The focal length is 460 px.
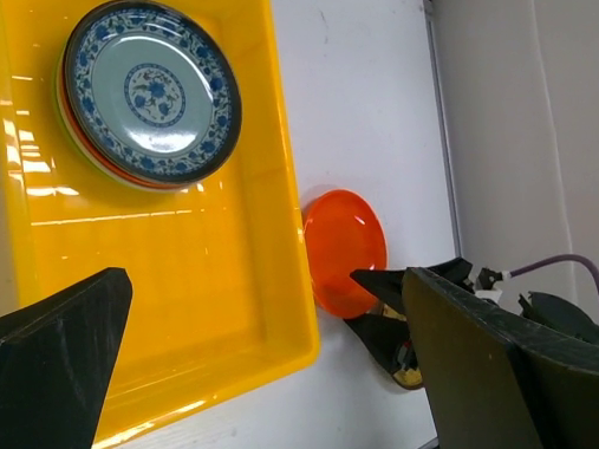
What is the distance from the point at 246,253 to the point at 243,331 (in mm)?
77

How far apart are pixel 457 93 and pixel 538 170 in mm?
195

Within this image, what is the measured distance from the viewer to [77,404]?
10.7 centimetres

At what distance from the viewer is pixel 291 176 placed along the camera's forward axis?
43.7 centimetres

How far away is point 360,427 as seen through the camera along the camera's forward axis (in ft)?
1.81

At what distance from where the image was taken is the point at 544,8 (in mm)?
718

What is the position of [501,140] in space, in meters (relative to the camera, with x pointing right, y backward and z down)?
(0.332, -0.771, -0.139)

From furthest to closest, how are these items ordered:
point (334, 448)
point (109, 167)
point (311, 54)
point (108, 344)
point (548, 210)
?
point (548, 210)
point (311, 54)
point (334, 448)
point (109, 167)
point (108, 344)

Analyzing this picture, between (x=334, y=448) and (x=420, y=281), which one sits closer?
(x=420, y=281)

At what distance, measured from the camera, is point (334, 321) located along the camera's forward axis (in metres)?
0.54

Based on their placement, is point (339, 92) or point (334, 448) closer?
point (334, 448)

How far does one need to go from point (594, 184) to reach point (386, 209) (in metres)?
0.31

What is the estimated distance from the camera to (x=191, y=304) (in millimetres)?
413

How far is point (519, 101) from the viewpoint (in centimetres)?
74.9

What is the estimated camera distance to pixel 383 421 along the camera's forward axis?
58.0 cm

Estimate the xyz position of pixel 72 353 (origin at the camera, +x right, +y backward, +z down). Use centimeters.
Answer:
(-5.3, -10.5, 3.0)

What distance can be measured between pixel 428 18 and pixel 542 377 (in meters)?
0.83

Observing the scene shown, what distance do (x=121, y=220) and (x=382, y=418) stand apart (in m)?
0.41

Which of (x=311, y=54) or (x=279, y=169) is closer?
(x=279, y=169)

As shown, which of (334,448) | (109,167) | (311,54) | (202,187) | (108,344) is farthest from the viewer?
(311,54)

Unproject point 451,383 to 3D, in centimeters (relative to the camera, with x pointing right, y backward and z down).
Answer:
(3.5, -10.7, 3.7)

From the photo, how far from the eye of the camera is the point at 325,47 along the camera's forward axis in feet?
1.94

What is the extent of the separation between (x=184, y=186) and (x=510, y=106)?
1.973ft
